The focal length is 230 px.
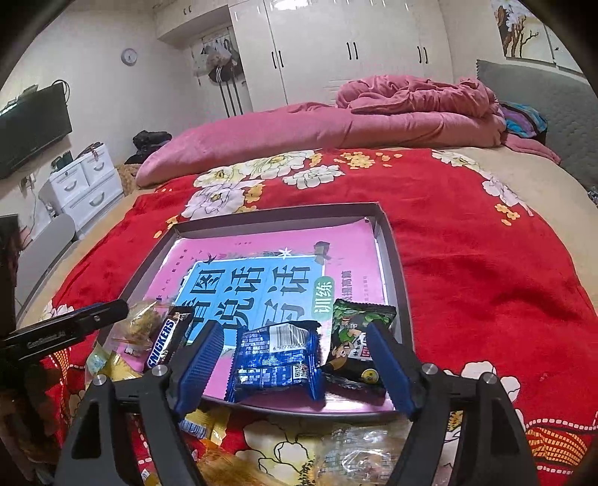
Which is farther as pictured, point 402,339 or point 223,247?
point 223,247

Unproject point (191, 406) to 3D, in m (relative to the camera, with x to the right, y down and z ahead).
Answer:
(-0.039, 0.054, 0.067)

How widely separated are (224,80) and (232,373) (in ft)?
11.459

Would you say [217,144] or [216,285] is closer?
[216,285]

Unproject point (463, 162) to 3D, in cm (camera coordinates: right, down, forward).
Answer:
(34.6, -20.6, 34.9)

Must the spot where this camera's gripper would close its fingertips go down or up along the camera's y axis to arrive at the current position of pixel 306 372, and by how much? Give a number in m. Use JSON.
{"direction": "down", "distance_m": 0.034}

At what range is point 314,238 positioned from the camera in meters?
0.271

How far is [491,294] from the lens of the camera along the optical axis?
0.541ft

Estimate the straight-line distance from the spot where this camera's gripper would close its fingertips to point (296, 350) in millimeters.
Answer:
29

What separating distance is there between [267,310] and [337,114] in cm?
60.8

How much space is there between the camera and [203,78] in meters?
2.265

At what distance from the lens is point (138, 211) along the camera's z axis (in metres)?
0.471

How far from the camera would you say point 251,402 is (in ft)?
0.461

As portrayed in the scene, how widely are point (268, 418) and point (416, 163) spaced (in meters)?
0.454

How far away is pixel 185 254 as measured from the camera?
30.1 cm

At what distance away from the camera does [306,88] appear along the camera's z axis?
1.947 m

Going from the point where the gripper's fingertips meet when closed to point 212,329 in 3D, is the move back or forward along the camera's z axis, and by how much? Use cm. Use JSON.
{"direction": "back", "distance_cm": 2.9}

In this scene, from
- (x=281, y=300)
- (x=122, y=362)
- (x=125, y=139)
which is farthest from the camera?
(x=125, y=139)

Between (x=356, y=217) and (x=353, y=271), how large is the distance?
0.080 m

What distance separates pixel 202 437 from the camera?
12.1cm

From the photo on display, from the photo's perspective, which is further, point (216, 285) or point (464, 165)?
point (464, 165)

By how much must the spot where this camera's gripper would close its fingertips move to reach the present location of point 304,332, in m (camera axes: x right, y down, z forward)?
(0.004, 0.014, 0.030)

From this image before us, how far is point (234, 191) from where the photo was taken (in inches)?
15.46

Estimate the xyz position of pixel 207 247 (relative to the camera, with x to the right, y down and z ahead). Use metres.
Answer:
(-0.123, -0.020, 0.303)

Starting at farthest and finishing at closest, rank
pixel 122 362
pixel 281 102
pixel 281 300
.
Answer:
1. pixel 281 102
2. pixel 281 300
3. pixel 122 362

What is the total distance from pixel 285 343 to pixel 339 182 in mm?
269

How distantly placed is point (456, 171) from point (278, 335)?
16.43 inches
